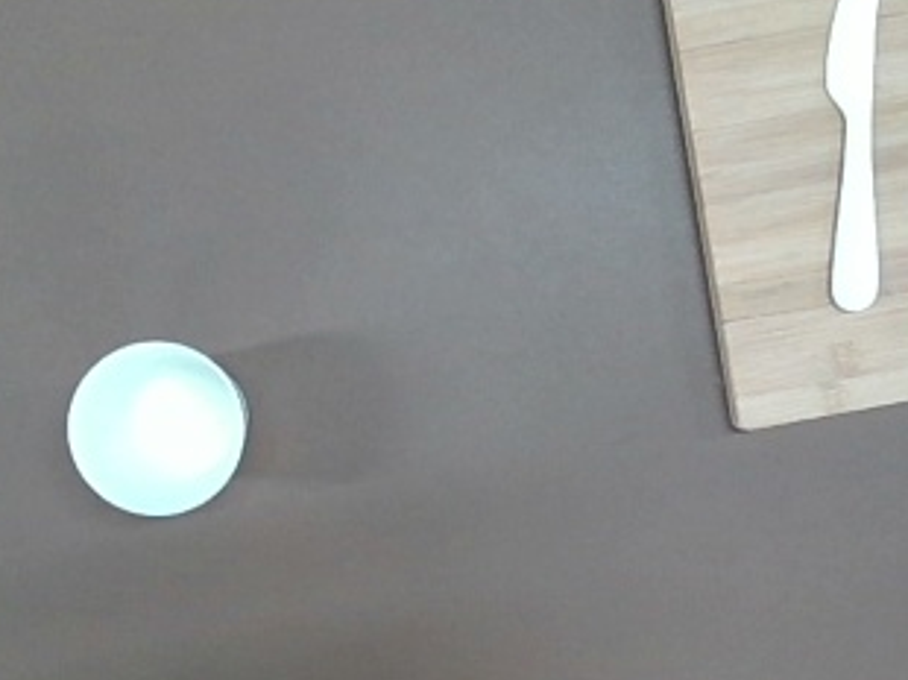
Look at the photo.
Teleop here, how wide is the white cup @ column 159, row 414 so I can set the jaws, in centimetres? Around 7.9 centimetres
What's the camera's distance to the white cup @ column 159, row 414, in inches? Around 20.4 inches
